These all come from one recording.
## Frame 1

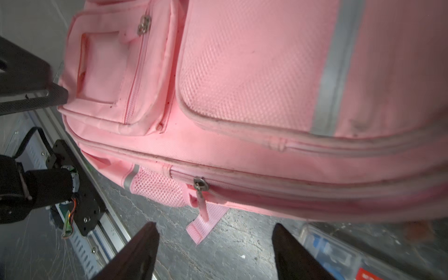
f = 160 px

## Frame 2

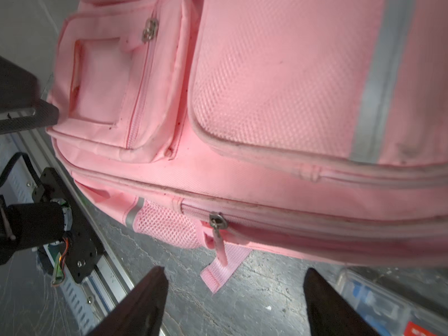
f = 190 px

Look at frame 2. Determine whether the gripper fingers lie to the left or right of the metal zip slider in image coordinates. Right.
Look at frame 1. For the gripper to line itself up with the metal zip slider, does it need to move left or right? Left.
